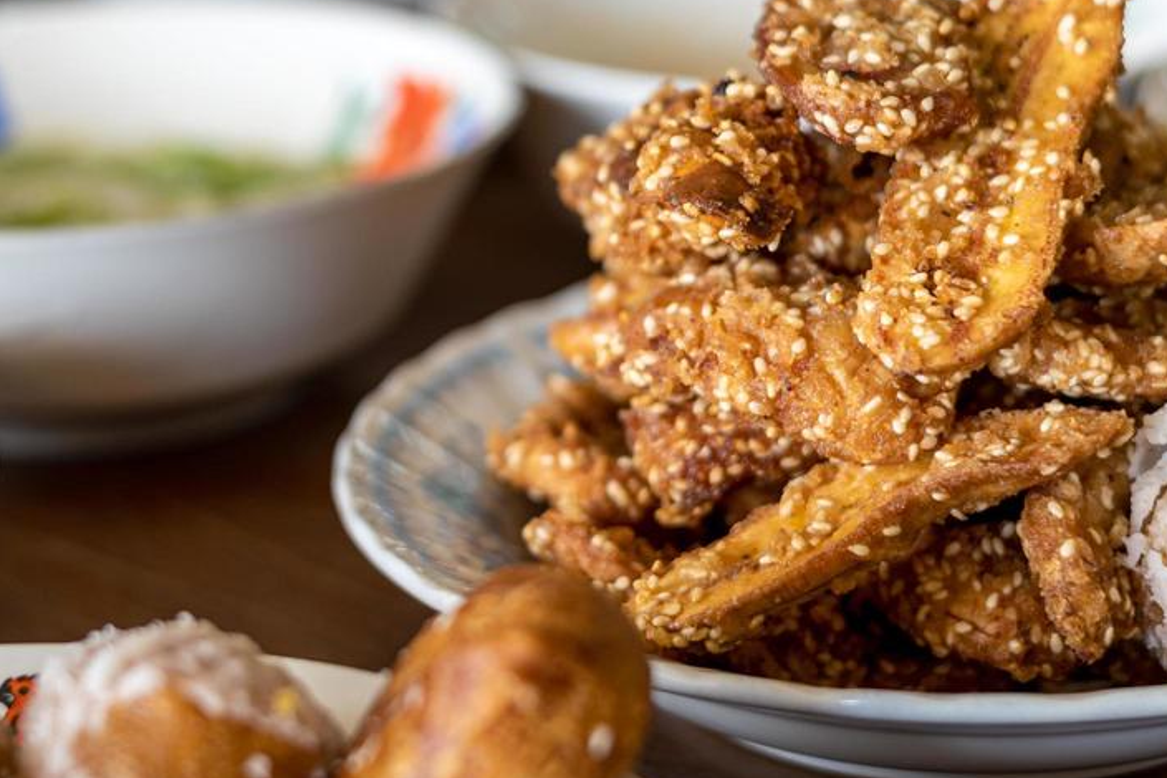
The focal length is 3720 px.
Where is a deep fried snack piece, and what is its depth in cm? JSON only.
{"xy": [856, 522], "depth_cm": 54.5}
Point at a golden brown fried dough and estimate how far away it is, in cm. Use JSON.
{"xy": [502, 729], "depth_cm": 47.4}
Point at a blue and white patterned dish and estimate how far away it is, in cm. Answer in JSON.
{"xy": [901, 732], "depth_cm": 53.8}
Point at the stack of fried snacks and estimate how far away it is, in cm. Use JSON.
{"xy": [949, 345], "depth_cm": 54.5}
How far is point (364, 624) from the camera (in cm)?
63.1
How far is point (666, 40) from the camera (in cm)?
83.7
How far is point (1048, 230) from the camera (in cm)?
55.2
